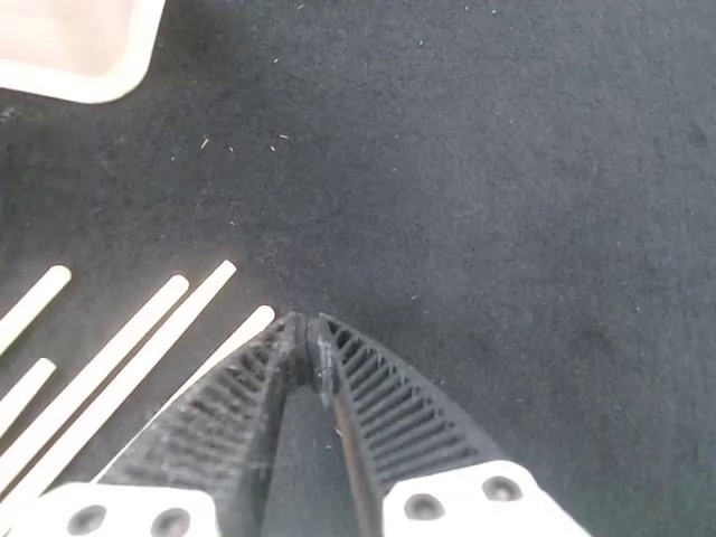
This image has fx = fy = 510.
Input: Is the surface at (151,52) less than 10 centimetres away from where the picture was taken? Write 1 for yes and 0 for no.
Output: 0
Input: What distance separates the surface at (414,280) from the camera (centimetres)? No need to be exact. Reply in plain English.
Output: The range from the camera to the surface at (414,280) is 17 centimetres.
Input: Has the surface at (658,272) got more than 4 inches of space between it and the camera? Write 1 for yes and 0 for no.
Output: 1
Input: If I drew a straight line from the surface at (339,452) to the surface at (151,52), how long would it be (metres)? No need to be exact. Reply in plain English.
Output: The surface at (151,52) lies at a distance from the surface at (339,452) of about 0.14 metres.
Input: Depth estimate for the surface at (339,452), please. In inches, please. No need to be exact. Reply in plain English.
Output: The z-distance from the camera to the surface at (339,452) is 6 inches.
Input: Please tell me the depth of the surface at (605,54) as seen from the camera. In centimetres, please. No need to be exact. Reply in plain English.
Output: The z-distance from the camera to the surface at (605,54) is 20 centimetres.
